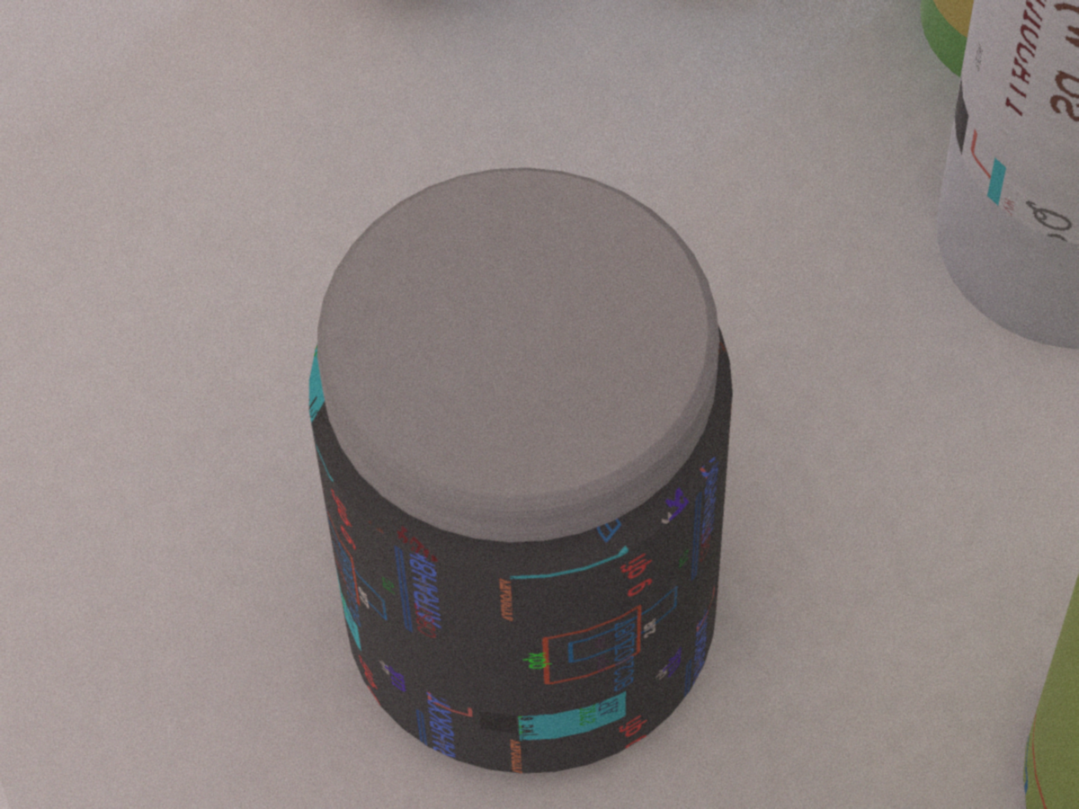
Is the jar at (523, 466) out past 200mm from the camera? yes
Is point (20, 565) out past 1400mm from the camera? no
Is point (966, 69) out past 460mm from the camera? yes
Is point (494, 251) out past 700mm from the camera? no
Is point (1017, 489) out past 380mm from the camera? yes
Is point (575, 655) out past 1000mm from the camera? no
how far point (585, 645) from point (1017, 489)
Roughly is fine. 126mm
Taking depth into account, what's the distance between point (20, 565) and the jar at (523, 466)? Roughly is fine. 160mm
